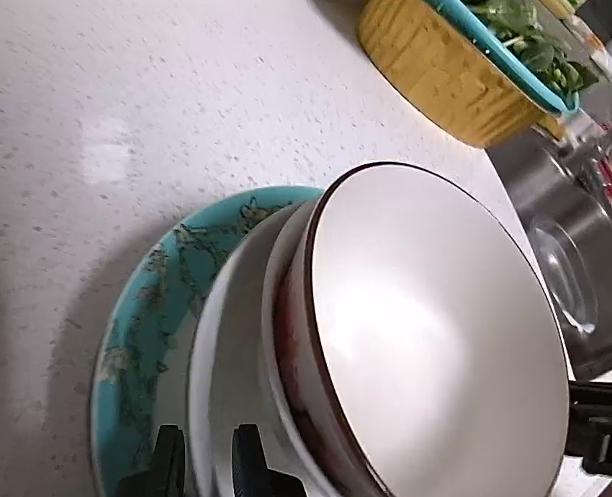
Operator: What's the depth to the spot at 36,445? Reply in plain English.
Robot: About 14.9 cm.
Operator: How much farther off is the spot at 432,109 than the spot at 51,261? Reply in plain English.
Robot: by 29.5 cm
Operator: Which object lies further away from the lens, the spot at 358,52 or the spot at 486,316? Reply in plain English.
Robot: Looks like the spot at 358,52.
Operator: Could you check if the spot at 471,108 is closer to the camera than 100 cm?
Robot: Yes
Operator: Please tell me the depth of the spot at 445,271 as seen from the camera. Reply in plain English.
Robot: Depth: 19.9 cm.
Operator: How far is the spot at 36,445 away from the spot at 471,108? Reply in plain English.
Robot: 51.2 cm
